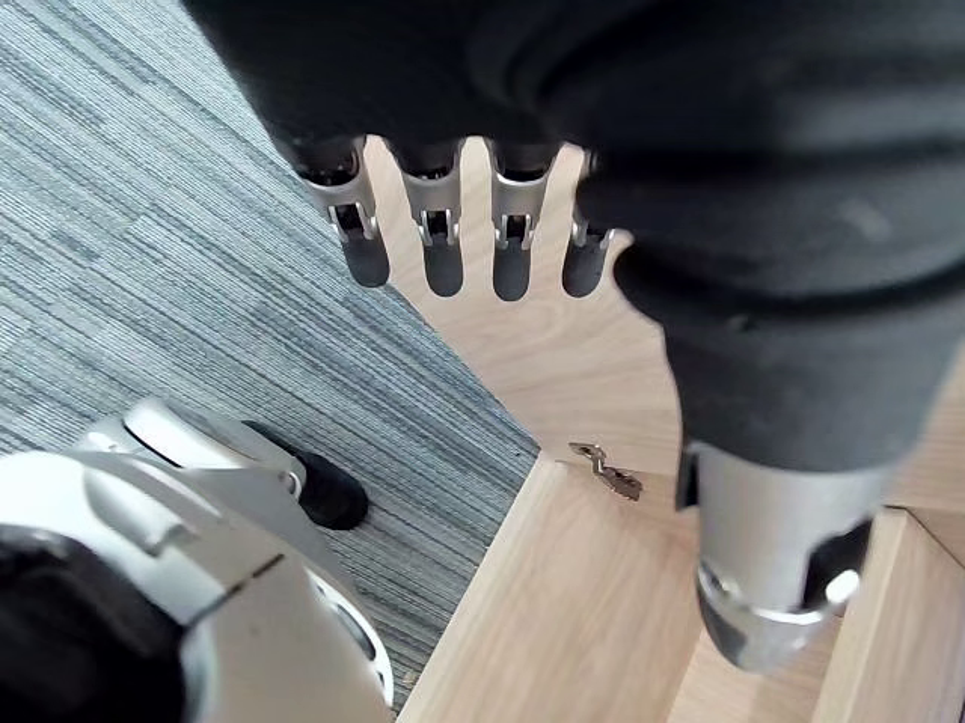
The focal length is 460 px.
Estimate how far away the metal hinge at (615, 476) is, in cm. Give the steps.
Actual span ≈ 10.6 cm
Edge pixels: (577, 443), (638, 496)
Span in the image = sqrt((638 - 577)^2 + (496 - 443)^2) = 81 px
Depth = focal length * actual span / span in the image = 460 * 10.6 / 81 = 60.2 cm
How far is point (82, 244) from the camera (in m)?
0.509
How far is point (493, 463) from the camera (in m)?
0.694
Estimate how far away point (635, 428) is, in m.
0.446
